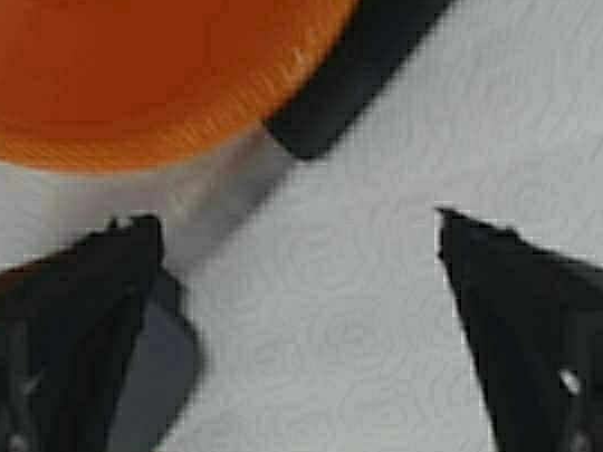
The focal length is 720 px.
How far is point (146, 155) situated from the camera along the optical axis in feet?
0.70

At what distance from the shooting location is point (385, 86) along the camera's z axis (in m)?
0.22

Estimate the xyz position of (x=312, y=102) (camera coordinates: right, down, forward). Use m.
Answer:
(0.003, -0.038, 0.218)

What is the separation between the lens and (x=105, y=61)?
21.9cm

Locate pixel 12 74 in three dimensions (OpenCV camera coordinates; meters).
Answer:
(-0.089, -0.047, 0.220)

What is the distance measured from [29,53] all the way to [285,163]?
3.47 inches

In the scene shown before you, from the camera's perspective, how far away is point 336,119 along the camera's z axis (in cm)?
22.0

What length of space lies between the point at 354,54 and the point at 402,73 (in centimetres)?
2.5

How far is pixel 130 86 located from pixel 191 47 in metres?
0.02

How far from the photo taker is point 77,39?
22.1cm

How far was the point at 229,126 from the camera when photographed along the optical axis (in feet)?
0.68

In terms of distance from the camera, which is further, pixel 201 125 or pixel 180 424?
pixel 180 424

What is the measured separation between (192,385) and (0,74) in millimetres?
133

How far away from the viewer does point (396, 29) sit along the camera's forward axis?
20.5 cm

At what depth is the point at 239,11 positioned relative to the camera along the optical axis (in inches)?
7.90

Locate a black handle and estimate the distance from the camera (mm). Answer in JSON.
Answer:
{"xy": [381, 42], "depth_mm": 207}

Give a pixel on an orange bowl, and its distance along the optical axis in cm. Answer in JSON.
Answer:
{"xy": [136, 42], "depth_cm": 21.7}

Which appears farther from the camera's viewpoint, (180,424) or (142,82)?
(180,424)

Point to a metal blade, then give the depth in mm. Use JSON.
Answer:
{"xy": [152, 387], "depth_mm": 274}
